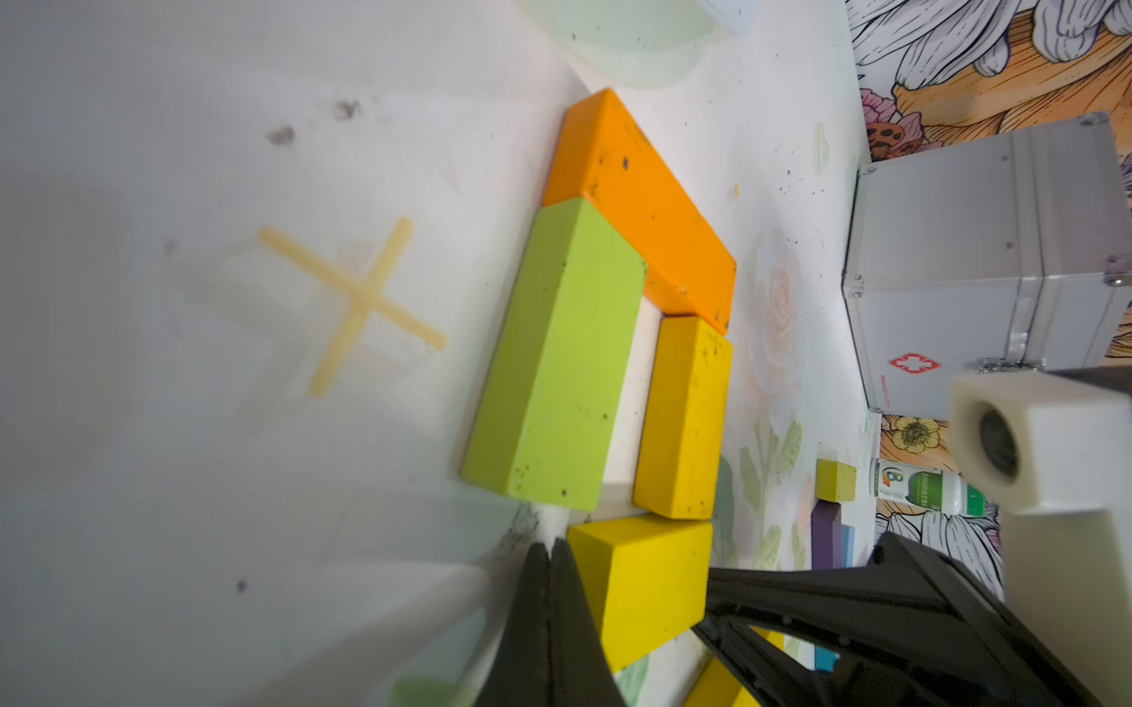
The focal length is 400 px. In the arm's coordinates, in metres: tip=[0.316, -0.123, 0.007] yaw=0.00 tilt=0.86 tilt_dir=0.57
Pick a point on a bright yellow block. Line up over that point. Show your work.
Bright yellow block: at (644, 582)
Spot straight below the gripper: (542, 559)
Offset right in the picture ≈ 0.023 m
Offset up in the picture ≈ -0.009 m
Picture right, in the arm's axes = (cos(yaw), sin(yaw)) = (cos(0.00), sin(0.00)) = (1.000, 0.000)
Picture up, in the arm's axes = (-sin(yaw), cos(yaw)) = (0.000, 1.000)
Move = offset right · picture right + offset up · picture up = 0.023 · (1.000, 0.000) + (-0.009) · (0.000, 1.000) = (0.023, -0.009) m
New position = tip + move = (0.316, -0.123) + (0.023, -0.009) = (0.339, -0.132) m
Distance to move = √(0.023² + (-0.009)²) = 0.025 m
Lined up before the move (within 0.02 m)? 0.025 ≥ 0.02, so no
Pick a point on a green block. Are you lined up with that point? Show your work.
Green block: at (560, 354)
Spot straight below the gripper: (542, 559)
Offset right in the picture ≈ -0.006 m, ignoring height (the point only appears right of the landing spot because of the viewpoint)
Offset up in the picture ≈ 0.048 m
Picture right, in the arm's axes = (cos(yaw), sin(yaw)) = (cos(0.00), sin(0.00)) = (1.000, 0.000)
Picture up, in the arm's axes = (-sin(yaw), cos(yaw)) = (0.000, 1.000)
Move = offset right · picture right + offset up · picture up = -0.006 · (1.000, 0.000) + 0.048 · (0.000, 1.000) = (-0.006, 0.048) m
New position = tip + move = (0.316, -0.123) + (-0.006, 0.048) = (0.310, -0.075) m
Distance to move = √((-0.006)² + 0.048²) = 0.048 m
Lined up (within 0.02 m)? 0.048 ≥ 0.02, so no
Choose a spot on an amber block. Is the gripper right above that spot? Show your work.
Amber block: at (683, 416)
Spot straight below the gripper: (542, 559)
Offset right in the picture ≈ 0.048 m
Offset up in the picture ≈ 0.028 m
Picture right, in the arm's axes = (cos(yaw), sin(yaw)) = (cos(0.00), sin(0.00)) = (1.000, 0.000)
Picture up, in the arm's axes = (-sin(yaw), cos(yaw)) = (0.000, 1.000)
Move = offset right · picture right + offset up · picture up = 0.048 · (1.000, 0.000) + 0.028 · (0.000, 1.000) = (0.048, 0.028) m
New position = tip + move = (0.316, -0.123) + (0.048, 0.028) = (0.364, -0.095) m
Distance to move = √(0.048² + 0.028²) = 0.056 m
Lined up (within 0.02 m)? 0.056 ≥ 0.02, so no
